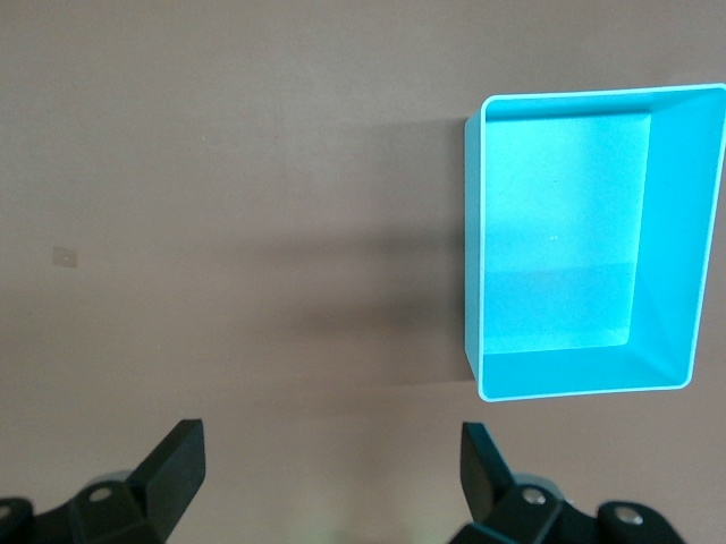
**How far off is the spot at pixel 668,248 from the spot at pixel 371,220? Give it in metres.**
They're about 0.342 metres apart.

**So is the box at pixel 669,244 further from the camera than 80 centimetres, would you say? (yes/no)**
no

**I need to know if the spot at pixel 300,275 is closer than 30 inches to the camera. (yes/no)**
yes

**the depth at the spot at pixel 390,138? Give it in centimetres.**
Roughly 51.0 centimetres.

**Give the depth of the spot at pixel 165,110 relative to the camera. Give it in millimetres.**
496 millimetres from the camera.

